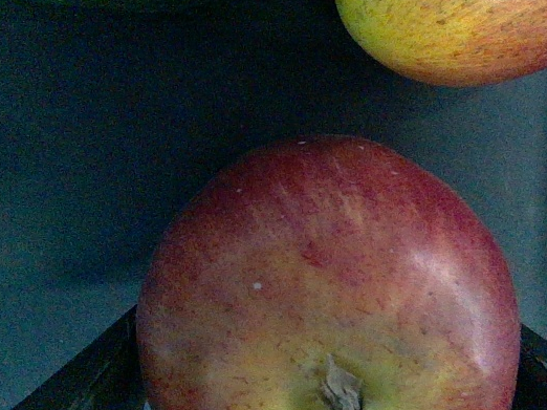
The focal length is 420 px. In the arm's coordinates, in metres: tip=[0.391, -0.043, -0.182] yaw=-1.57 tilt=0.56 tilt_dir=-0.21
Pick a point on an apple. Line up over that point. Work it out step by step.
Apple: at (329, 281)
Going straight down, the gripper lands at: (314, 315)
Offset right in the image ~ -0.007 m, ignoring height (the point only appears right of the landing spot because of the viewpoint)
Offset up in the image ~ 0.013 m
Image right, in the arm's axes = (cos(yaw), sin(yaw)) = (cos(-1.57), sin(-1.57)) = (0.001, -1.000)
Image up, in the arm's axes = (-sin(yaw), cos(yaw)) = (1.000, 0.001)
Move = offset right * image right + offset up * image up = -0.007 * (0.001, -1.000) + 0.013 * (1.000, 0.001) = (0.013, 0.007) m
Target = tip + move = (0.391, -0.043) + (0.013, 0.007) = (0.404, -0.036) m
Distance to move = sqrt(0.013**2 + 0.007**2) = 0.015 m
Already lined up (within 0.02 m)? 0.015 < 0.02, so yes
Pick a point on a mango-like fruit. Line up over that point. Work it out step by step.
Mango-like fruit: at (481, 19)
Going straight down, the gripper lands at: (314, 315)
Offset right in the image ~ 0.025 m
Offset up in the image ~ 0.061 m
Image right, in the arm's axes = (cos(yaw), sin(yaw)) = (cos(-1.57), sin(-1.57)) = (0.001, -1.000)
Image up, in the arm's axes = (-sin(yaw), cos(yaw)) = (1.000, 0.001)
Move = offset right * image right + offset up * image up = 0.025 * (0.001, -1.000) + 0.061 * (1.000, 0.001) = (0.061, -0.025) m
Target = tip + move = (0.391, -0.043) + (0.061, -0.025) = (0.452, -0.068) m
Distance to move = sqrt(0.061**2 + (-0.025)**2) = 0.066 m
Already lined up (within 0.02 m)? 0.066 >= 0.02, so no
